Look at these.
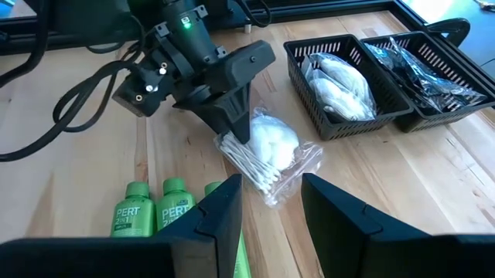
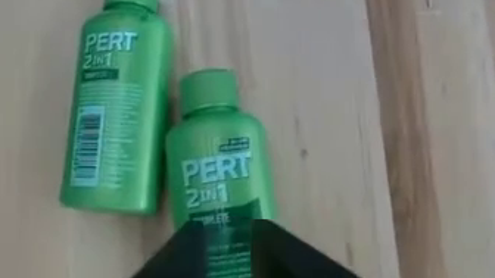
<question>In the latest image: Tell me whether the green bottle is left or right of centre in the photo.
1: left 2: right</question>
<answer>1</answer>
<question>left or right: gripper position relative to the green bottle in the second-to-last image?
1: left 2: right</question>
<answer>2</answer>
